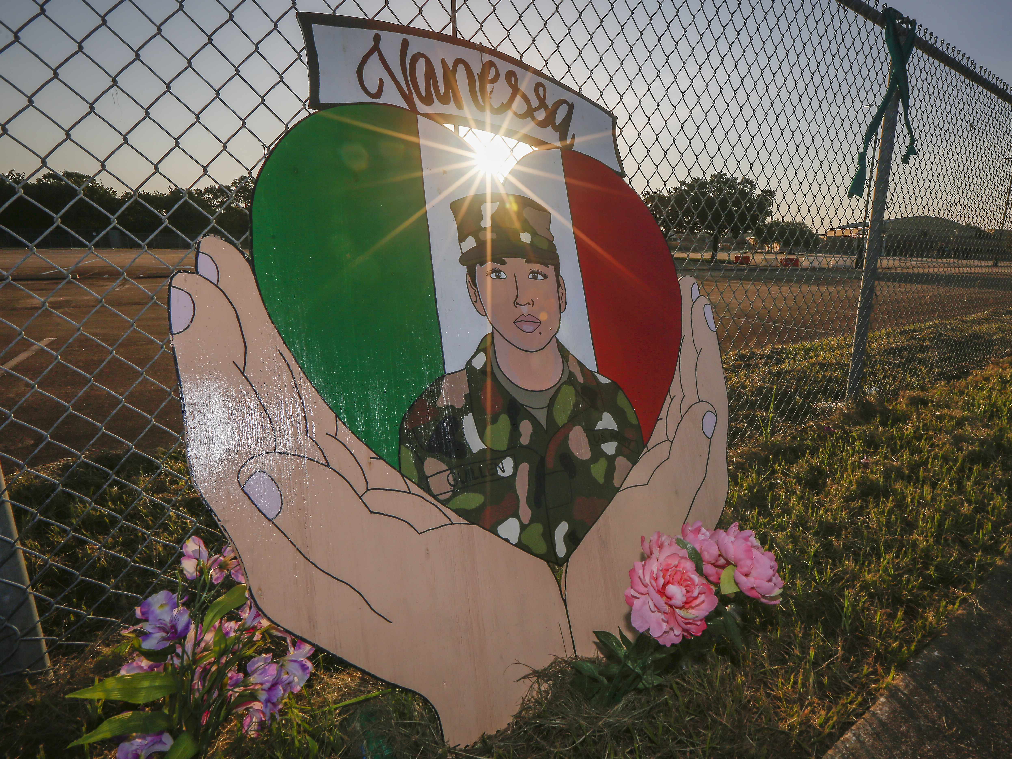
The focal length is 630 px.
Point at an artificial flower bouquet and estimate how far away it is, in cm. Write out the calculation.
Location: (680, 605)
Opposite edges: (581, 691), (755, 537)
Apparent size = sqrt((755 - 581)^2 + (691 - 537)^2) = 232 px
Real size ≈ 38.8 cm
Distance from the camera = focal length * real size / apparent size = 630 * 38.8 / 232 = 105.4 cm
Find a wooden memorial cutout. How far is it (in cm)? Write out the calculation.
Location: (444, 378)
Opposite edges: (404, 27), (485, 729)
Apparent size = sqrt((485 - 404)^2 + (729 - 27)^2) = 707 px
Real size ≈ 111.4 cm
Distance from the camera = focal length * real size / apparent size = 630 * 111.4 / 707 = 99.3 cm
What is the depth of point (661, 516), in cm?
122.0
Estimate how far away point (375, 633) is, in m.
0.909
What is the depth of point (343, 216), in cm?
96.0
